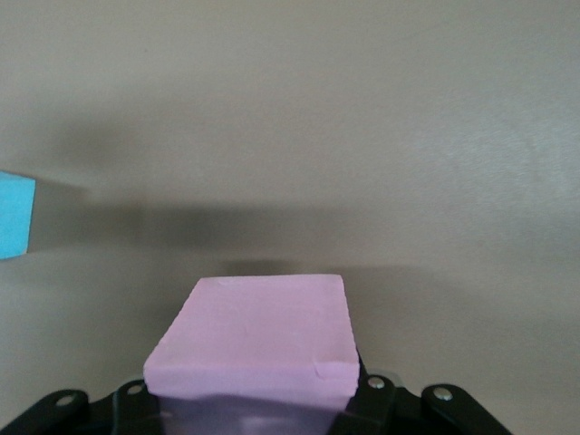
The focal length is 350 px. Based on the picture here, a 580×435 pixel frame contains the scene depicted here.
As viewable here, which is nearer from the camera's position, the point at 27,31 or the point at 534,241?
the point at 534,241

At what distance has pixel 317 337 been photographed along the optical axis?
0.113 meters

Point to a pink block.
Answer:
[258,340]

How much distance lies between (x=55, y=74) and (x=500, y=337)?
0.354 m

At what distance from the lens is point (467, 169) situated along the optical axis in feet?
0.677

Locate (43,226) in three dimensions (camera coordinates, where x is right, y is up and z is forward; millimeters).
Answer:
(-193, -6, 270)

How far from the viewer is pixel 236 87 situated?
9.17 inches

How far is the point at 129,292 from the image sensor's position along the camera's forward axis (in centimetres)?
26.0

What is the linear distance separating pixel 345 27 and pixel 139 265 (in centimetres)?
21.5

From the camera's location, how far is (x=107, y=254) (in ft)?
0.857

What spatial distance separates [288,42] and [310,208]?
0.108 meters

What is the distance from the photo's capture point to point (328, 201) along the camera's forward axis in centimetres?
22.5

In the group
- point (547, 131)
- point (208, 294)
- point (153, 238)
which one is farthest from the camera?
point (153, 238)

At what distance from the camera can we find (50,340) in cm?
27.8

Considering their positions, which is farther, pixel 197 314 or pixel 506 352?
pixel 506 352

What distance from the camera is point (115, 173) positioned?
25.5 cm

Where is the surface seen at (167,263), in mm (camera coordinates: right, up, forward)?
(-90, -32, 252)

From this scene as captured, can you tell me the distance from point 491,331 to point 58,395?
0.218m
